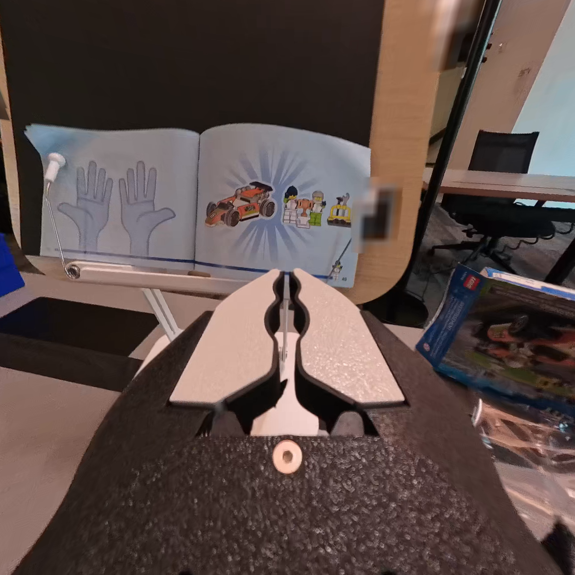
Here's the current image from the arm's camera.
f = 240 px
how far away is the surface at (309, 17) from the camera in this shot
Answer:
16.5 centimeters from the camera.
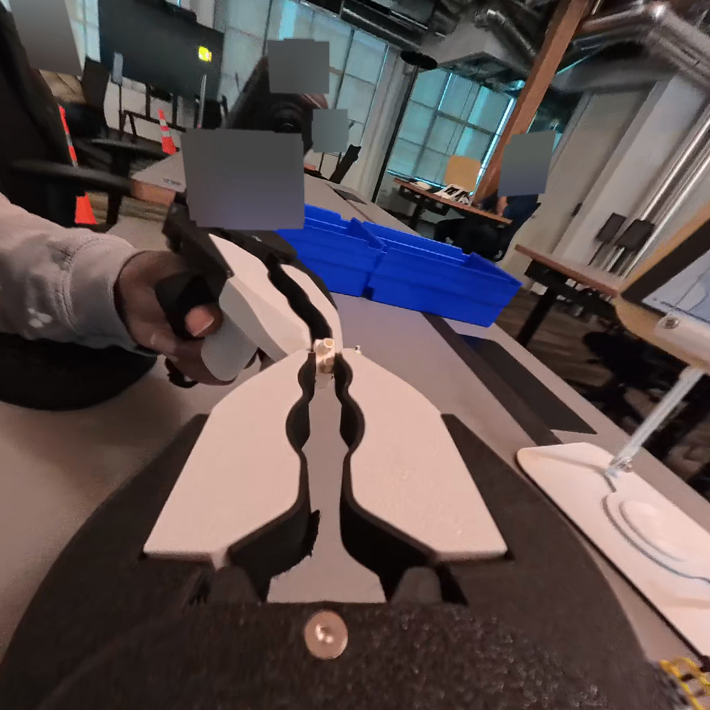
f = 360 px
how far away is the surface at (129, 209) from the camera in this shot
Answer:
137.7 centimeters from the camera.
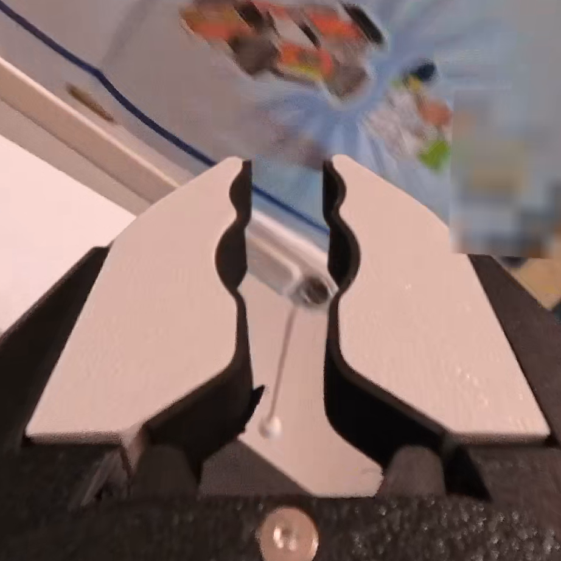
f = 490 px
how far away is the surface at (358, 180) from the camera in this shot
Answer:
11.2 centimeters from the camera.
